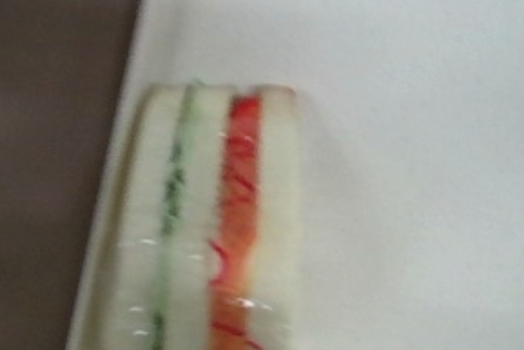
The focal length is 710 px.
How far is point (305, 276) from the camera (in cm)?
25.2
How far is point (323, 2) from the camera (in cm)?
22.7
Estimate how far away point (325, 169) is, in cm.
24.0
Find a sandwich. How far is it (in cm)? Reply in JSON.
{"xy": [196, 336], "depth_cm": 16.9}
